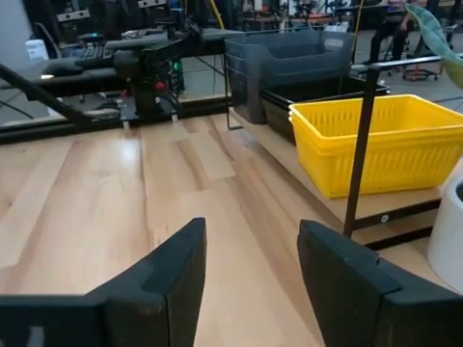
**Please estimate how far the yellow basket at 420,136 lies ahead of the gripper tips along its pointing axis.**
Approx. 17.7 cm.

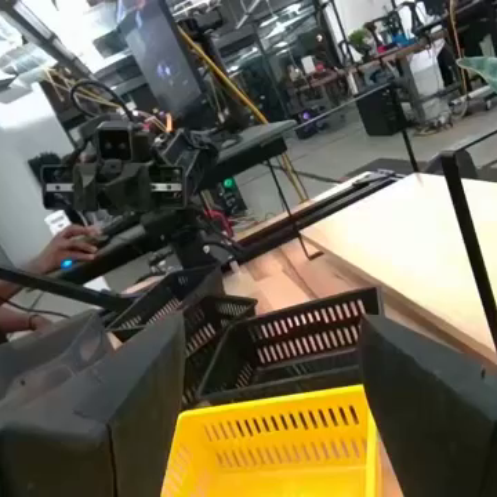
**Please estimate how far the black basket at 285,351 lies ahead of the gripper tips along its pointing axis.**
Approx. 27.5 cm.

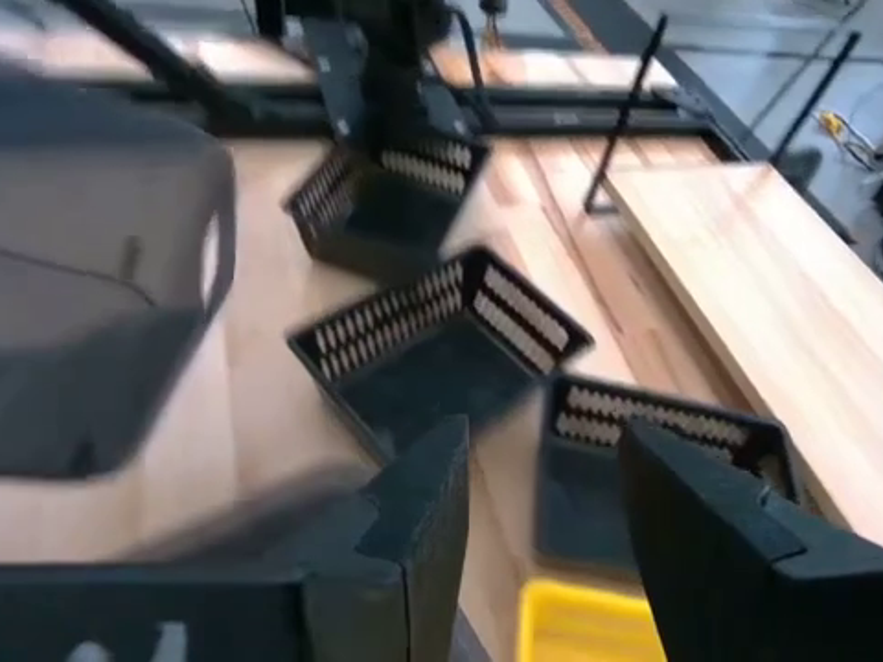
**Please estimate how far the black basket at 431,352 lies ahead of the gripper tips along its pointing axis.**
Approx. 29.3 cm.

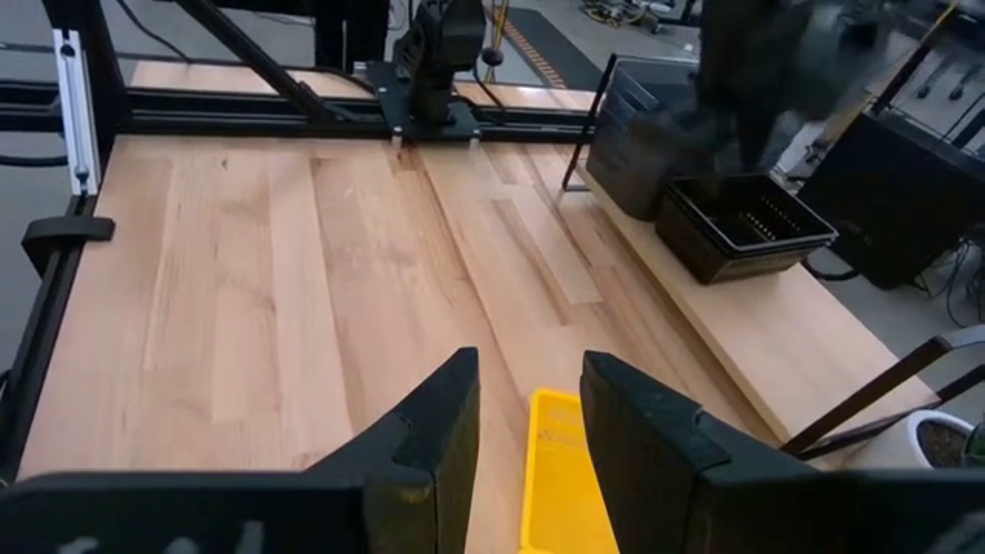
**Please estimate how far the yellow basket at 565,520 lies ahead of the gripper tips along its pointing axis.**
Approx. 17.4 cm.

